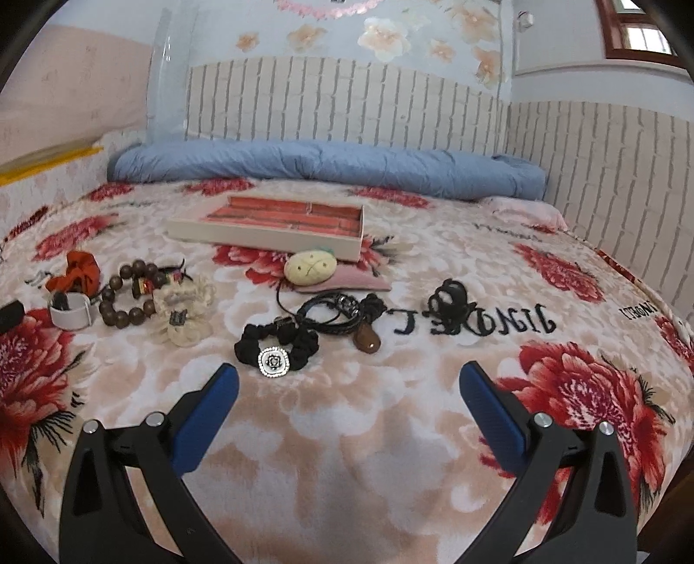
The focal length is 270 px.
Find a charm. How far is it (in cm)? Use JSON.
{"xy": [273, 359], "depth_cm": 18.8}
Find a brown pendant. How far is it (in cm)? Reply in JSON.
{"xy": [367, 341], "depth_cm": 23.8}
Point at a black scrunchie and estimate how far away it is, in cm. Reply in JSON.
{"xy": [302, 339], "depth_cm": 21.2}
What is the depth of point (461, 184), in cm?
93.0
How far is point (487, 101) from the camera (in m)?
1.12
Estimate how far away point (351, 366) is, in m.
0.21
